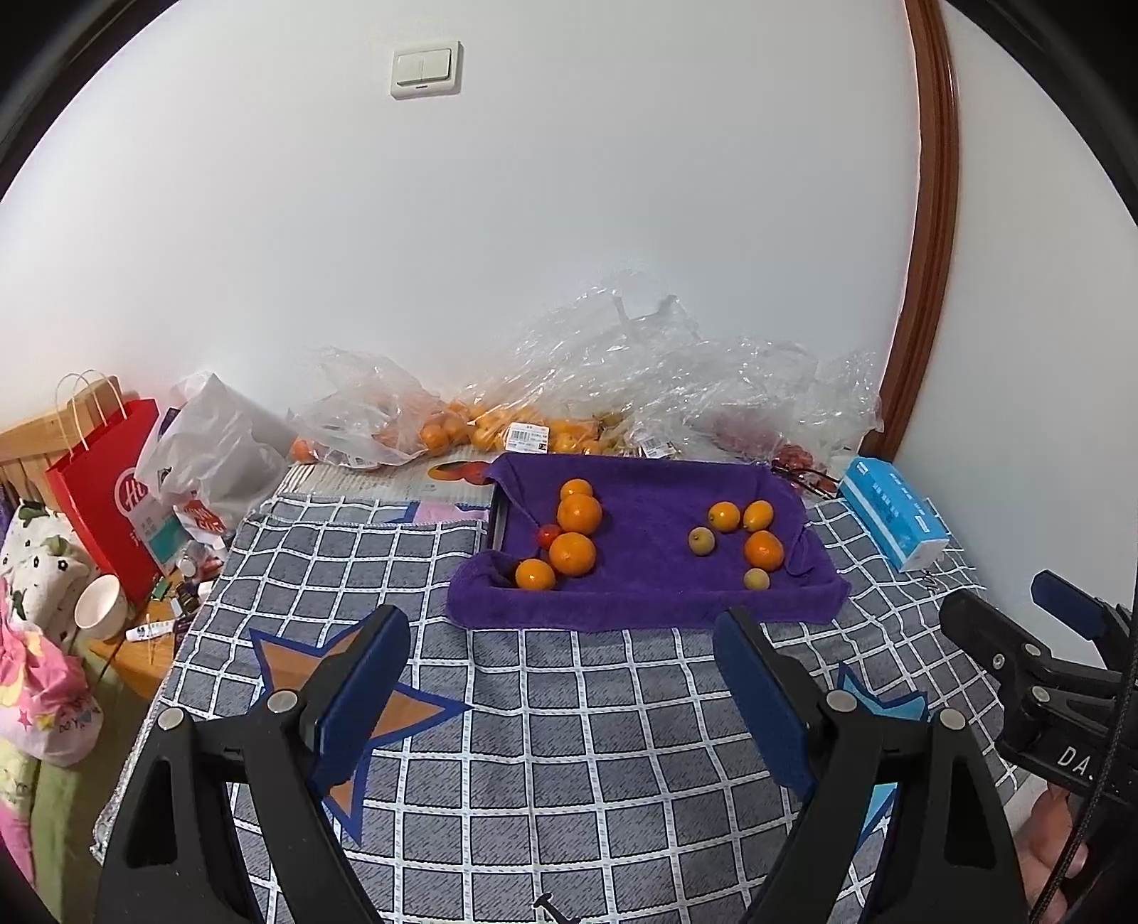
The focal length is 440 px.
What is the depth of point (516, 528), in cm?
42.9
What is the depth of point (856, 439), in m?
0.626
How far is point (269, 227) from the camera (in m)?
0.420
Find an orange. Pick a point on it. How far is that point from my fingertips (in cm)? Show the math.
Where the fingertips would meet: pixel (562, 609), depth ≈ 13.1 cm
Orange: pixel (570, 553), depth ≈ 37.8 cm
Forward = object depth - fingertip depth = 37.8 - 13.1 = 24.7 cm
Right of the fingertips ≈ 0.7 cm
Down from the fingertips ≈ 1.6 cm
Straight-line distance = sqrt(forward^2 + right^2 + down^2) = sqrt(24.7^2 + 0.7^2 + 1.6^2) = 24.8 cm
